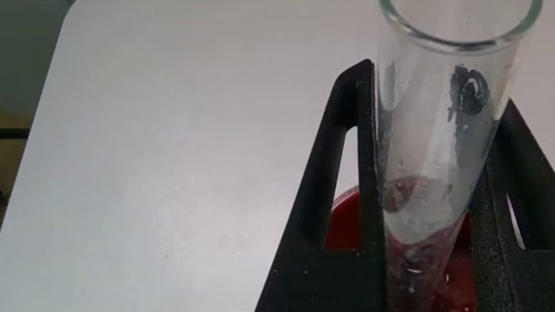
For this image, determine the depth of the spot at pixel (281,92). roughly 33.5 centimeters
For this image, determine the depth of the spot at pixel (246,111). roughly 34.2 centimeters
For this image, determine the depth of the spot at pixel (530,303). roughly 7.0 centimeters
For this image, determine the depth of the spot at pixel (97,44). roughly 40.7 centimeters
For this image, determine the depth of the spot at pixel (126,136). roughly 37.3 centimeters
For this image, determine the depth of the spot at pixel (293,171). roughly 31.7 centimeters
